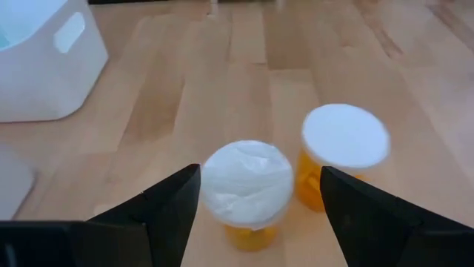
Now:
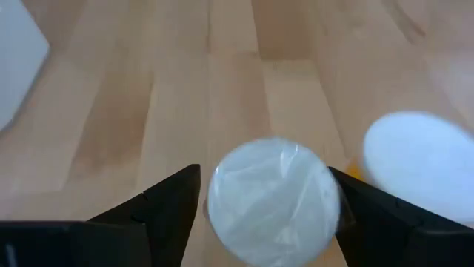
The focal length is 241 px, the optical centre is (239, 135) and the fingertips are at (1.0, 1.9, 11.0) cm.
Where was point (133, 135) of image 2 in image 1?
[168, 118]
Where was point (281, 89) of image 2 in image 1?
[282, 90]
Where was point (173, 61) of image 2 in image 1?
[200, 68]
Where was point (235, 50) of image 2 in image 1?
[248, 61]
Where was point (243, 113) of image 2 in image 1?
[251, 106]
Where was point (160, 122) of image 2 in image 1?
[188, 110]
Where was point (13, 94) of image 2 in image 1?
[84, 86]
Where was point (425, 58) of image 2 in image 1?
[401, 70]
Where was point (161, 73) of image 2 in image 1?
[190, 77]
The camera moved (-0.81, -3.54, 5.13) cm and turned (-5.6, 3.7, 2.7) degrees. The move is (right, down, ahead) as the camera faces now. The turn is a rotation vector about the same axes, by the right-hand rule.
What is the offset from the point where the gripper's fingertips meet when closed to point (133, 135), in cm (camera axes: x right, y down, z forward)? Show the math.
Match in image 1: (168, 118)
Lens distortion: small
Without the rotation = (168, 118) rotated by (5.6, -3.7, -2.7) degrees = (148, 97)
Parallax in y = 97 - 135 = -38 px
Pixels from centre = 97 - 135 = -38 px
Depth = (focal length × move down - pixels from centre × move ahead) / parallax = (241 × (-3.54) - (-38) × 5.13) / (-38) = (-853.14 - (-194.94)) / (-38) = -658.2 / (-38) = 17.3 cm
Right of the camera = (x - centre x) × depth / focal length = (133 - 239) × 17.3 / 241 = -7.6 cm
Down from the camera = (y - centre y) × depth / focal length = (135 - 135) × 17.3 / 241 = 0.0 cm
From the fingertips = (right, down, depth) - fingertips = (-7.6, 0.0, 17.3) - (1.0, 1.9, 11.0) = (-8.6, -1.9, 6.3) cm
Between the fingers? no
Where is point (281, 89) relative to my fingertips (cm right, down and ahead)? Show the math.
Match in image 1: (282, 90)
Lens distortion: small
Without the rotation = (282, 90) rotated by (5.6, -3.7, -2.7) degrees = (264, 64)
Parallax in y = 64 - 89 = -25 px
Pixels from centre = 64 - 135 = -71 px
Depth = (focal length × move down - pixels from centre × move ahead) / parallax = (241 × (-3.54) - (-71) × 5.13) / (-25) = (-853.14 - (-364.23)) / (-25) = -488.91 / (-25) = 19.6 cm
Right of the camera = (x - centre x) × depth / focal length = (281 - 239) × 19.6 / 241 = 3.4 cm
Down from the camera = (y - centre y) × depth / focal length = (89 - 135) × 19.6 / 241 = -3.7 cm
From the fingertips = (right, down, depth) - fingertips = (3.4, -3.7, 19.6) - (1.0, 1.9, 11.0) = (2.4, -5.6, 8.6) cm
Between the fingers? no
